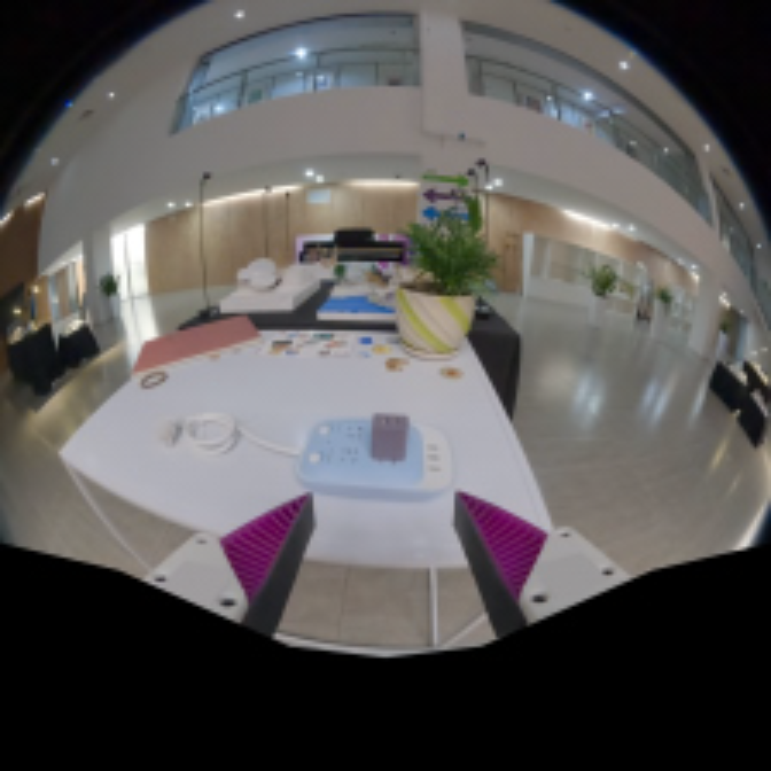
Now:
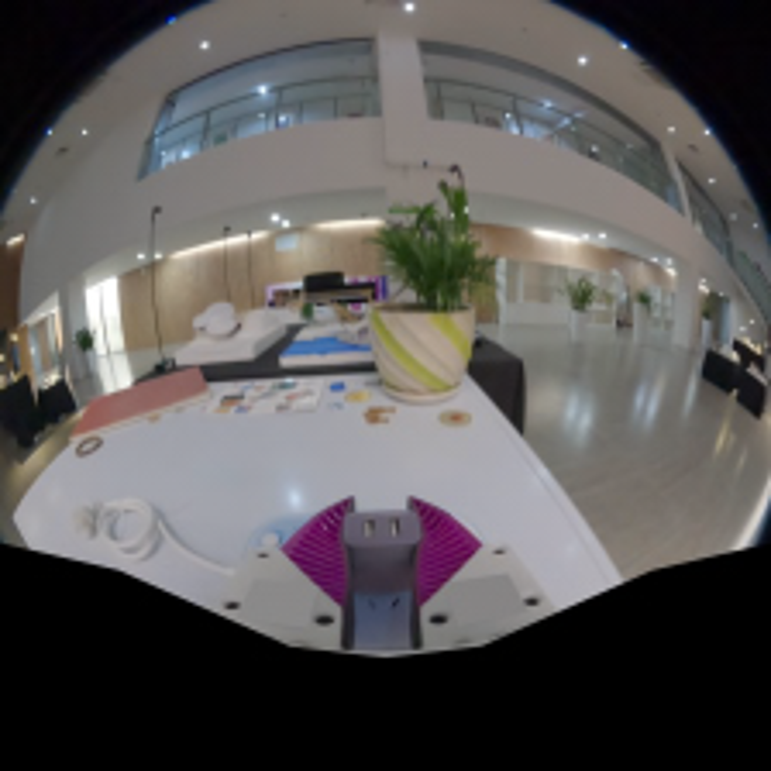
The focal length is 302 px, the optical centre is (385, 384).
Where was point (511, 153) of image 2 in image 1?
[547, 137]
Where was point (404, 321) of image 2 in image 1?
[420, 299]
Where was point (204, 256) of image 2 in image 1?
[235, 205]
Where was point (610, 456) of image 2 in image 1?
[604, 438]
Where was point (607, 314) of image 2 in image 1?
[628, 304]
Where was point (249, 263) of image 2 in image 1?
[280, 214]
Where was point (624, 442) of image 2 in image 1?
[620, 429]
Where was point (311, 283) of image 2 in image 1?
[342, 239]
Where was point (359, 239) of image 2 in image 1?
[391, 198]
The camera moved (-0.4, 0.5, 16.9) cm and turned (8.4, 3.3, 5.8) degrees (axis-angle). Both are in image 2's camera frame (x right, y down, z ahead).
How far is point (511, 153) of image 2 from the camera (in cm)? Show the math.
In image 1: (547, 137)
Lens distortion: too large to triangulate
Depth: about 266.4 cm
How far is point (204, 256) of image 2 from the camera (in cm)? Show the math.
In image 1: (235, 205)
Lens distortion: too large to triangulate
Depth: about 492.9 cm
